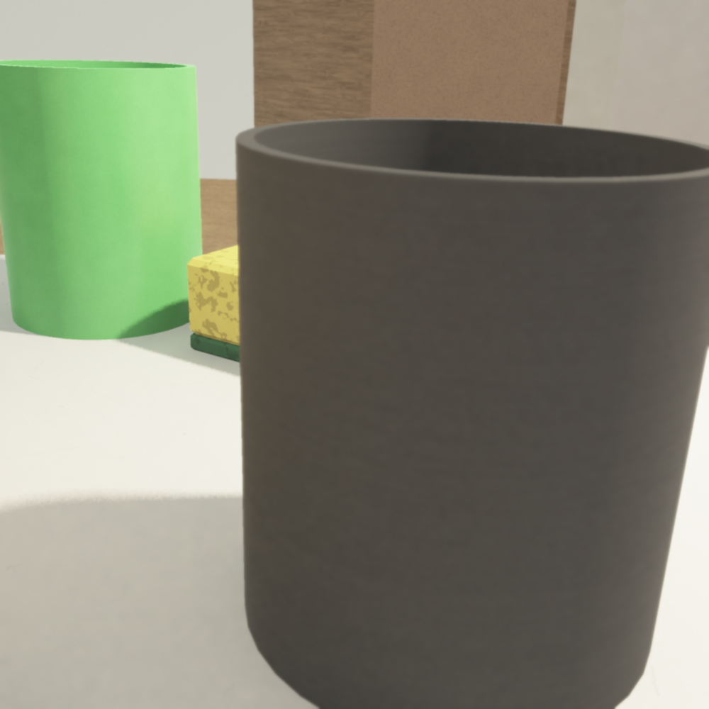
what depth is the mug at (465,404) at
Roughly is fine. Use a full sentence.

The depth of the mug at (465,404) is 12 cm.

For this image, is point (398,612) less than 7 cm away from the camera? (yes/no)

no

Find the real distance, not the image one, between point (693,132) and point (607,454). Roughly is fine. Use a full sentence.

The 3D distance between point (693,132) and point (607,454) comes to 214 cm.

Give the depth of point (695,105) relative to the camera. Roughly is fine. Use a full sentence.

The distance between the camera and point (695,105) comes out to 202 cm.

